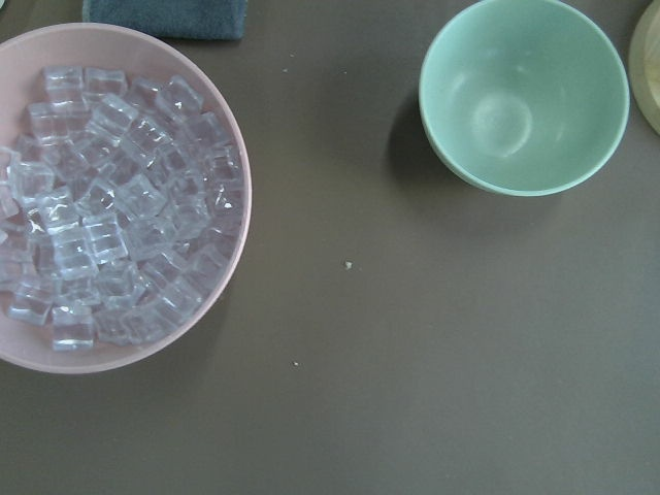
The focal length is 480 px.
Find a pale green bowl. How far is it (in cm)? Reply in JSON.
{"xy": [524, 98], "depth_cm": 35.5}
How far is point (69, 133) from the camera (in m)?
0.318
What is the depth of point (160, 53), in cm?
27.7
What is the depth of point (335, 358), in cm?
35.1
